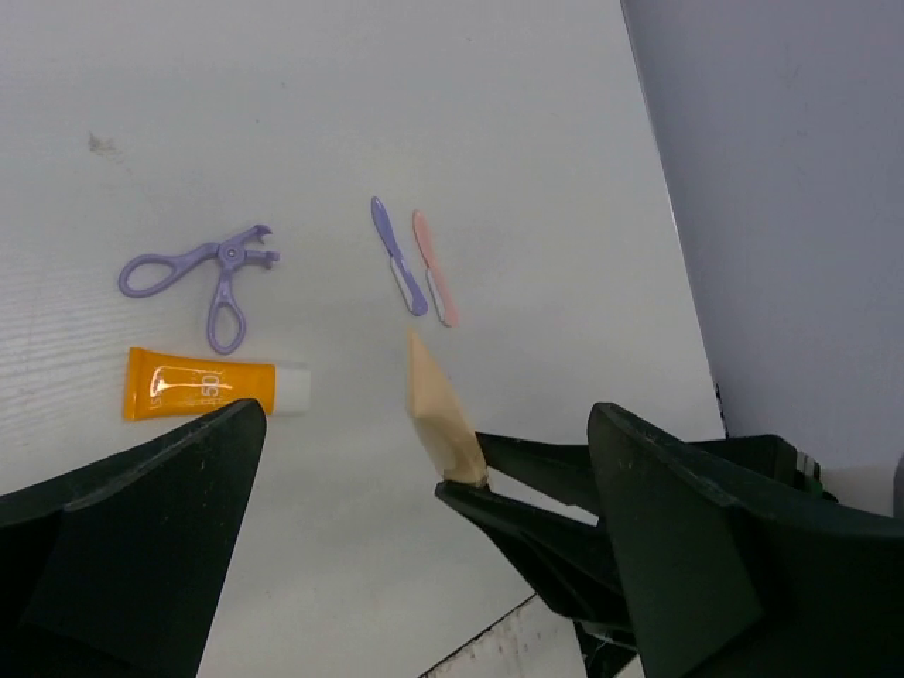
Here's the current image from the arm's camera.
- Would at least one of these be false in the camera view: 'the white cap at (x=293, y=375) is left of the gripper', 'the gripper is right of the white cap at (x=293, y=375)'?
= no
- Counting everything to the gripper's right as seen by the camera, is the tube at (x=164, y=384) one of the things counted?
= no
